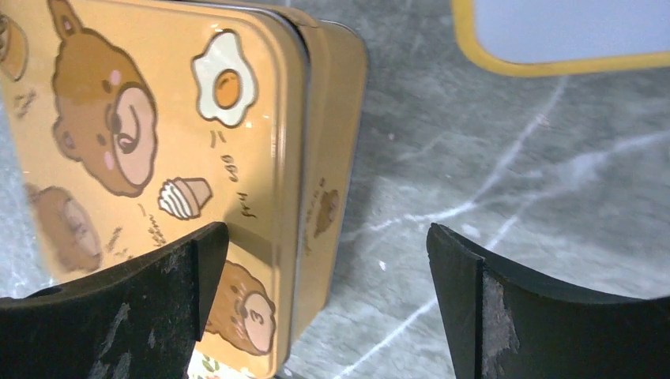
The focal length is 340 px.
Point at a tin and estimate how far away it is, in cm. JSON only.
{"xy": [182, 102], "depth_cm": 13.6}
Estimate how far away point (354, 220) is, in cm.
19.8
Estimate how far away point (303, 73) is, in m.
0.120
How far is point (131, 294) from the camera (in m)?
0.082
